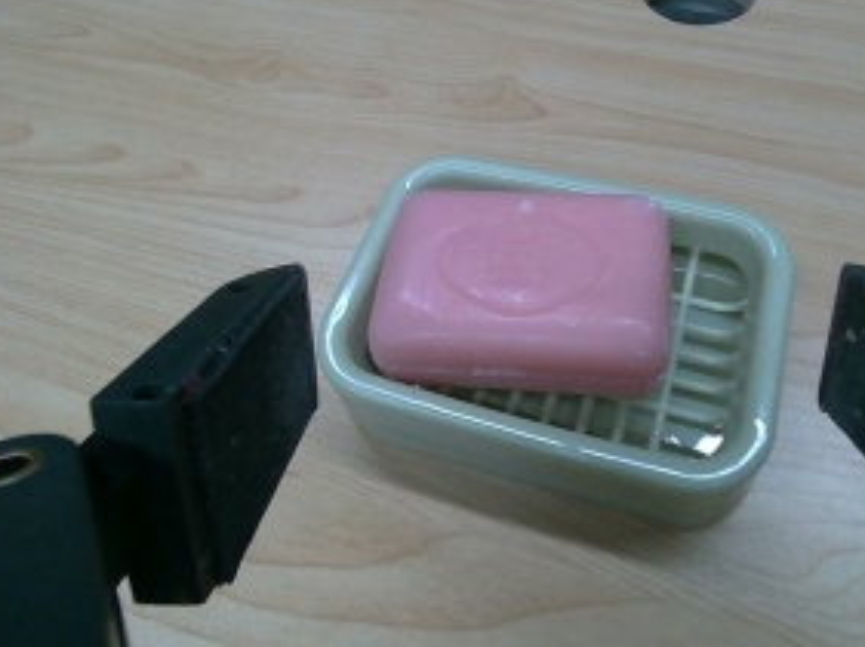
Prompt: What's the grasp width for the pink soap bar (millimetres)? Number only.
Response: 54

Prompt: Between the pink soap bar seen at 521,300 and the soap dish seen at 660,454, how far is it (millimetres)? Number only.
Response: 50

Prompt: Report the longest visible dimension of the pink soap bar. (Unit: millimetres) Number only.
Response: 76

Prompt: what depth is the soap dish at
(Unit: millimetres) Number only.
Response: 161

